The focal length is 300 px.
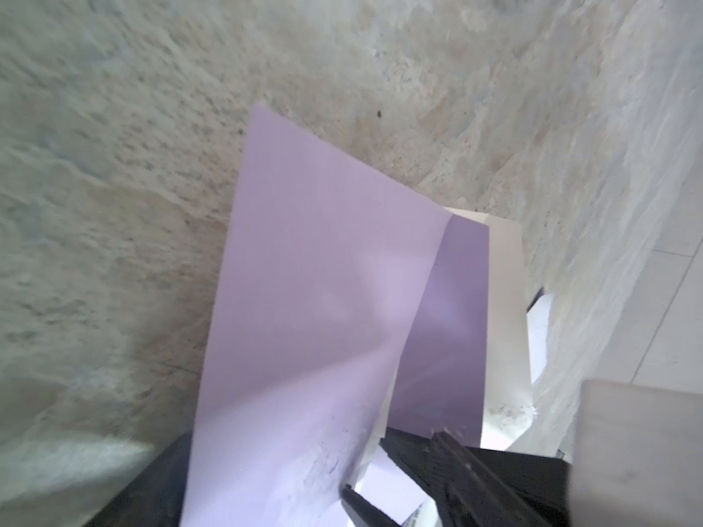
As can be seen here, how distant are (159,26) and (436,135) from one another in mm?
100

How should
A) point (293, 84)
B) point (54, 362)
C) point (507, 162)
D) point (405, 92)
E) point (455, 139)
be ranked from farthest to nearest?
point (507, 162), point (455, 139), point (405, 92), point (293, 84), point (54, 362)

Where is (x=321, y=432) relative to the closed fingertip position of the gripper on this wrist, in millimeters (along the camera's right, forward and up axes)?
(0, 29, -10)

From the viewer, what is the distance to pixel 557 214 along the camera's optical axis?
24.0 cm

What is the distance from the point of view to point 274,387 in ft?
0.323

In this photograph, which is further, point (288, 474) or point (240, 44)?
point (288, 474)

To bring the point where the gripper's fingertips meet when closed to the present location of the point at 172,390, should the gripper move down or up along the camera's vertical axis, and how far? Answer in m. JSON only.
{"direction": "up", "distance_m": 0.021}

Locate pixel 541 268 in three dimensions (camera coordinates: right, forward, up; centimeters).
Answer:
(14.7, 25.2, -0.5)

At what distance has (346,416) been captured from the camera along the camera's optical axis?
0.128 meters

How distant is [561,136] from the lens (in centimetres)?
20.6

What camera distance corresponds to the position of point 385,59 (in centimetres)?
10.1

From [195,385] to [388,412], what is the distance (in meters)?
0.101

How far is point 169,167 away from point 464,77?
118 mm

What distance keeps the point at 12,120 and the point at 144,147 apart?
0.021 m

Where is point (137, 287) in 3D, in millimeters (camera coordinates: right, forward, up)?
(-53, 67, -6)

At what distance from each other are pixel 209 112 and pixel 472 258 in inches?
4.66

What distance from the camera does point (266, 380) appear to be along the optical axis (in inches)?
3.76

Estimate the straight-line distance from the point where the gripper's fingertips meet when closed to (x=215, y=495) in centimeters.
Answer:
3.8

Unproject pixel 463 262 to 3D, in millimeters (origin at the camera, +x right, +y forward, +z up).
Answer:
(50, 142, -1)

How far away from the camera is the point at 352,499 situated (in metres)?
0.127

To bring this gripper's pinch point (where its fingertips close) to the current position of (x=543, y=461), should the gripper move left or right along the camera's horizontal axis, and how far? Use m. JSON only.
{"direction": "right", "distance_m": 0.088}

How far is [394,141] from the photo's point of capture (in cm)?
11.3

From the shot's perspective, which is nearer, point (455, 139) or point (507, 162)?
point (455, 139)

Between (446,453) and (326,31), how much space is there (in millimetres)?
121

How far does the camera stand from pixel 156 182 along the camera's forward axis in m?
0.065

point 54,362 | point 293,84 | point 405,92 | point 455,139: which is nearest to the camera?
point 54,362
